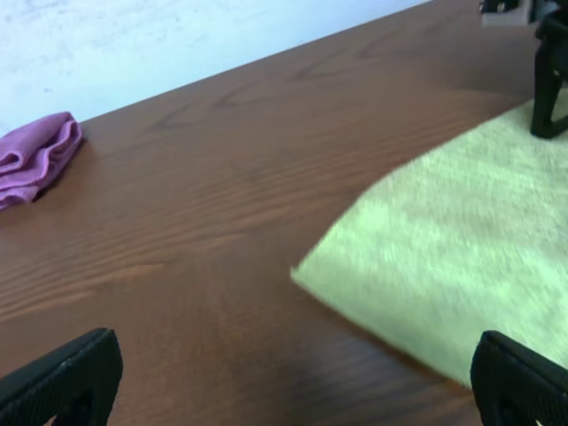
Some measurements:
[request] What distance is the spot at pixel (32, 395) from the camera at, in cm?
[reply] 6.6 centimeters.
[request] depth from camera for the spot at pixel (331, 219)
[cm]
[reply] 31.7 centimeters.
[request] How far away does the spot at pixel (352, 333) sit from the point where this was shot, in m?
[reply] 0.242 meters.
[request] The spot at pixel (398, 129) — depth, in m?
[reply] 0.383 meters.
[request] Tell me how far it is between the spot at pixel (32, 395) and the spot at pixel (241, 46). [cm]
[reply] 58.8 centimeters.
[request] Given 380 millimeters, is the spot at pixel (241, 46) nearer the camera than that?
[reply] No.
